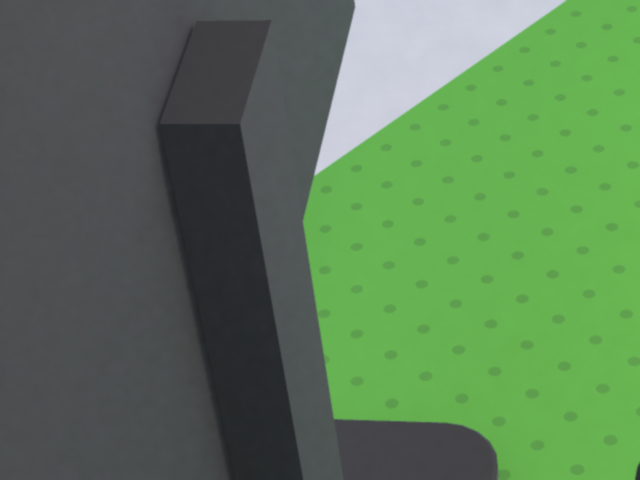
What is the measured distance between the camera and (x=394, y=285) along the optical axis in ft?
2.968

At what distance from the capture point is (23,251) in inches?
17.40

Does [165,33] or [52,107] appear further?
[165,33]

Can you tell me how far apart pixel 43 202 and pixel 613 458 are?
1.354 feet

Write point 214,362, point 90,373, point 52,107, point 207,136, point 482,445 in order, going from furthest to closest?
point 482,445, point 214,362, point 207,136, point 90,373, point 52,107

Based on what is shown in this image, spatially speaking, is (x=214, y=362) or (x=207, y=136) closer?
(x=207, y=136)

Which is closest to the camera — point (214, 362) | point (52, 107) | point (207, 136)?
point (52, 107)

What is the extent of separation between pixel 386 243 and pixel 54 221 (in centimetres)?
47.7

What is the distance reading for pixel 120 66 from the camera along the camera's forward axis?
51.7 cm

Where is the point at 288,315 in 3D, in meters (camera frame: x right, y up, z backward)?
(-0.011, -0.026, -0.620)

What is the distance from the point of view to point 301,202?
0.773 m

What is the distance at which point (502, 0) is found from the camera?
2.689 m

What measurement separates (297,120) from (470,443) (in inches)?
6.46

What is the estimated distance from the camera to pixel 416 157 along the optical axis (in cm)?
98.0

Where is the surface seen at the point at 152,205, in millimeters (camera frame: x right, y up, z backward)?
(-50, 10, -551)

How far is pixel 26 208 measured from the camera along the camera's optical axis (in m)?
0.444

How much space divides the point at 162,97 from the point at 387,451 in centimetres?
29.3

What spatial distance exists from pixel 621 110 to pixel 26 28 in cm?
59.8

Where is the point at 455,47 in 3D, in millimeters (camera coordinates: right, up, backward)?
(193, 275, -2611)

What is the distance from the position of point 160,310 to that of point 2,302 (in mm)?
135

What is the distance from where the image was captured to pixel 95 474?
500mm

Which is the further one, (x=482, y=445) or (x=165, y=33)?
(x=482, y=445)

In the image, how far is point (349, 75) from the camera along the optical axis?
2.588m
